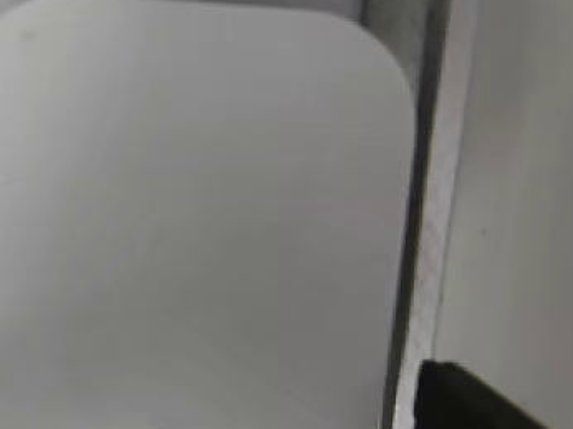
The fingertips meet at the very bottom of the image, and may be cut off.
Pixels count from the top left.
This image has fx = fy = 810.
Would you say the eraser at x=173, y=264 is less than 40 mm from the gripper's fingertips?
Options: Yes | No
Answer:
Yes
